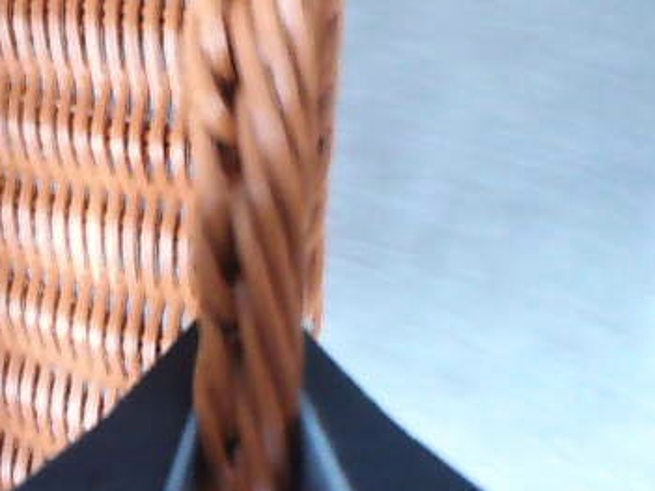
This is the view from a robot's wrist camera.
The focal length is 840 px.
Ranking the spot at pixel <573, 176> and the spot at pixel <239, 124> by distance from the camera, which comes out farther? the spot at pixel <573, 176>
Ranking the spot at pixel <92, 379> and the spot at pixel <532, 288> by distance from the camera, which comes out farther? the spot at pixel <532, 288>
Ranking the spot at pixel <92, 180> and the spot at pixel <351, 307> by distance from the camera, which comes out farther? the spot at pixel <351, 307>
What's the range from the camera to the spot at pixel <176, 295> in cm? approx. 17.0 centimetres
